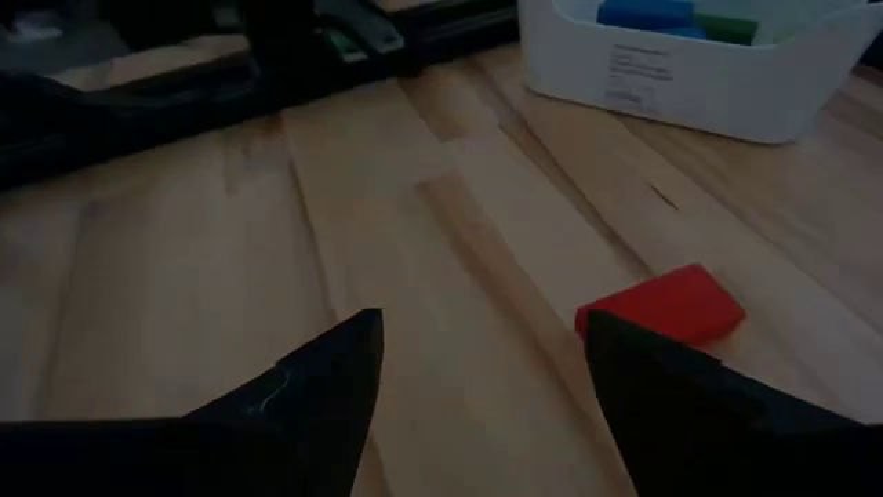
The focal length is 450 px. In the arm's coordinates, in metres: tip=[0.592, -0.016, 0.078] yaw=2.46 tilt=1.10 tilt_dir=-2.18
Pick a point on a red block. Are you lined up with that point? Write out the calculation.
Red block: pixel (679, 304)
Where the gripper would land, going straight down: (503, 442)
Offset right in the picture ≈ 0.076 m
Offset up in the picture ≈ 0.046 m
Picture right, in the arm's axes = (cos(yaw), sin(yaw)) = (cos(2.46), sin(2.46)) = (-0.777, 0.630)
Picture up, in the arm's axes = (-sin(yaw), cos(yaw)) = (-0.630, -0.777)
Move = offset right · picture right + offset up · picture up = 0.076 · (-0.777, 0.630) + 0.046 · (-0.630, -0.777) = (-0.088, 0.012) m
New position = tip + move = (0.592, -0.016) + (-0.088, 0.012) = (0.504, -0.004) m
Distance to move = √((-0.088)² + 0.012²) = 0.089 m
Lined up (within 0.02 m)? 0.089 ≥ 0.02, so no
